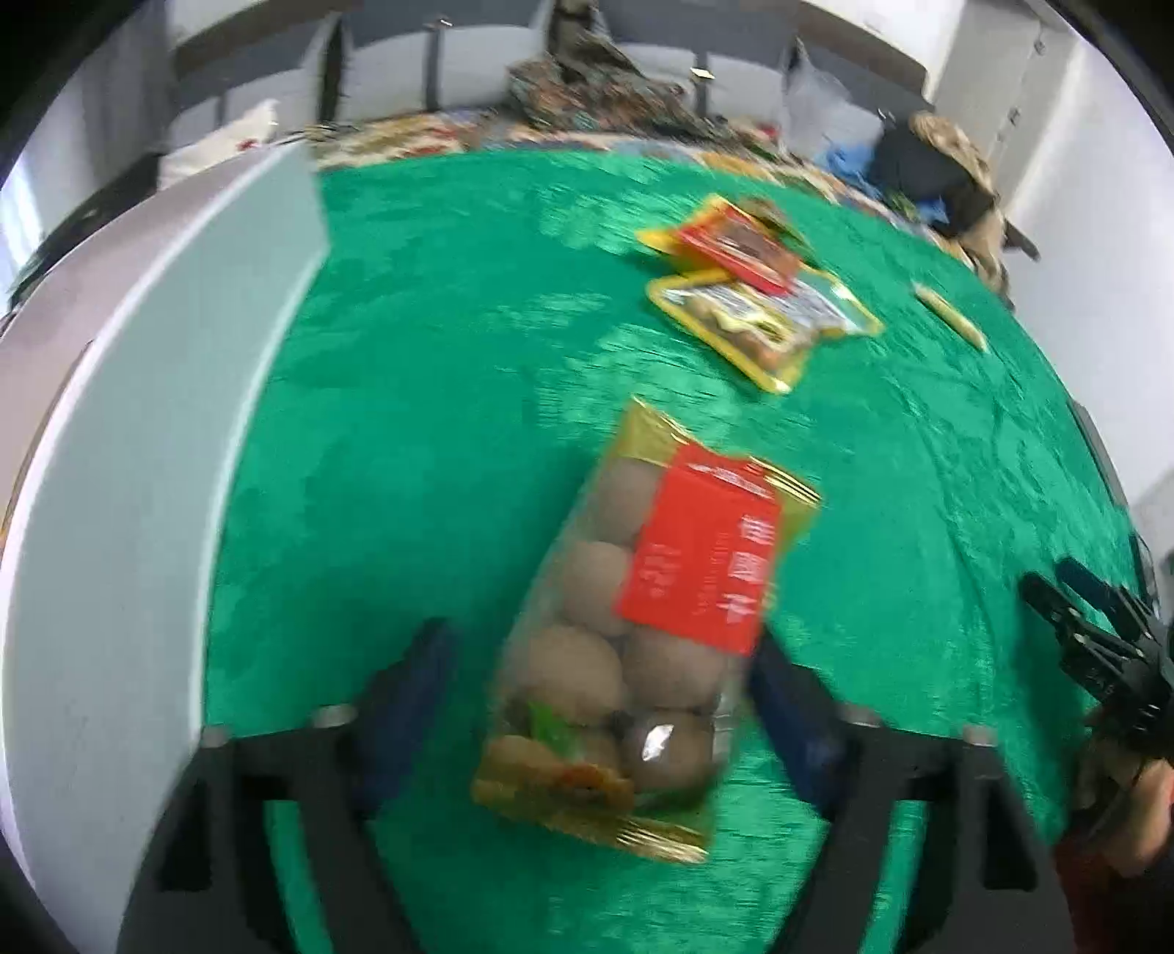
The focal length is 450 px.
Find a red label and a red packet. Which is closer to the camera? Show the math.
Red label: pixel (703, 561), depth ≈ 10.6 cm
Red packet: pixel (723, 233), depth ≈ 25.6 cm
Compare the depths: 10.6 < 25.6
Answer: red label
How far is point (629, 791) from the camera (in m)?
0.09
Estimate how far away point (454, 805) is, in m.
0.11
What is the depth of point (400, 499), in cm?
16.5
